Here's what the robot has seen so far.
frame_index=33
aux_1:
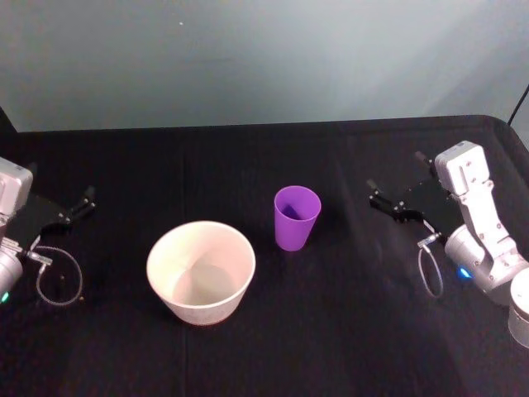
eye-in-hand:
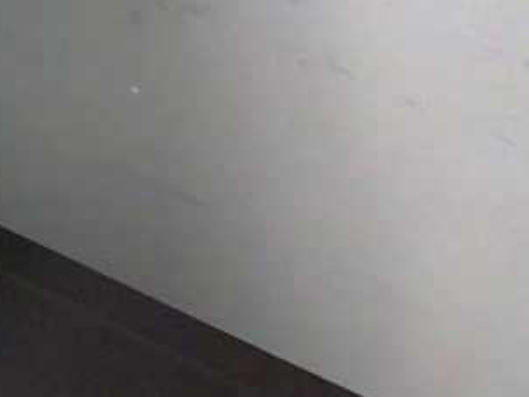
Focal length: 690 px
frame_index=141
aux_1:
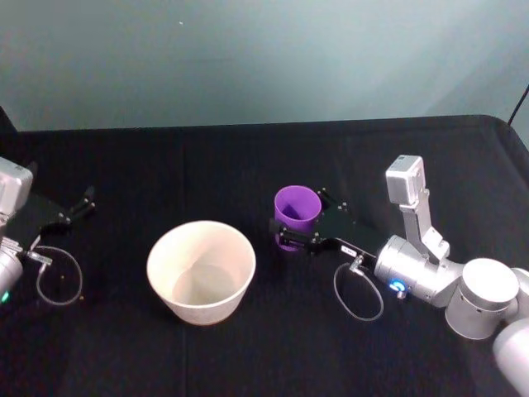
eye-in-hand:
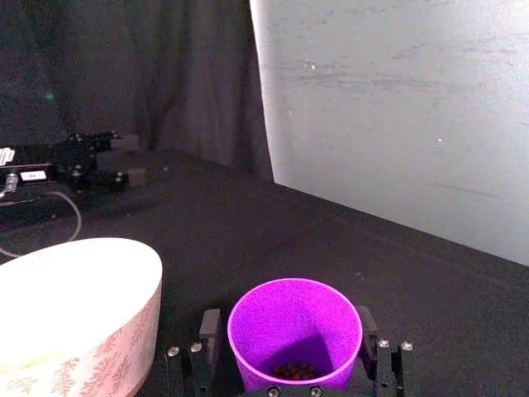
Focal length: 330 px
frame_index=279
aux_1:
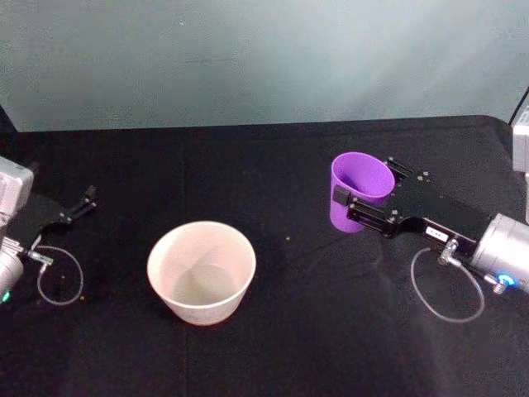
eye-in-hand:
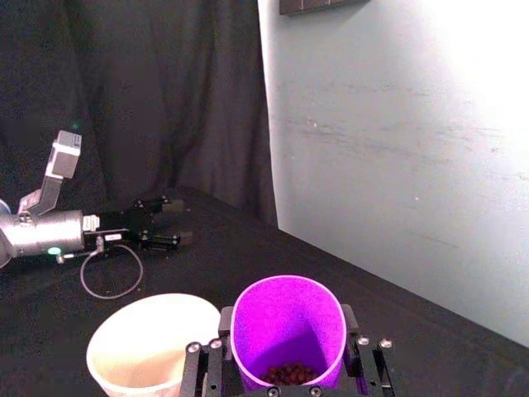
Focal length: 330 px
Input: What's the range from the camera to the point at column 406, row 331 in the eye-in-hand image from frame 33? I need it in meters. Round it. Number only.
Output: 0.71
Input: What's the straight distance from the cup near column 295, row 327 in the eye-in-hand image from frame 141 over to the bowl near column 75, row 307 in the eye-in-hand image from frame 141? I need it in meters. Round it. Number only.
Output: 0.19
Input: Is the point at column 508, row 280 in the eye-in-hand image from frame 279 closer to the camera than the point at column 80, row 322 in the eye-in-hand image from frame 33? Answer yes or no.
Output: No
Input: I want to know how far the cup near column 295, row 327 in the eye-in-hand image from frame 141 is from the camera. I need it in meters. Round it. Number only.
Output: 0.17
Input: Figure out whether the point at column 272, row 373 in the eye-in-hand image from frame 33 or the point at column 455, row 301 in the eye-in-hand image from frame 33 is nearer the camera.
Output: point at column 272, row 373 in the eye-in-hand image from frame 33
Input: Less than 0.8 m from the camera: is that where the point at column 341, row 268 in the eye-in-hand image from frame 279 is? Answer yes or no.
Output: Yes
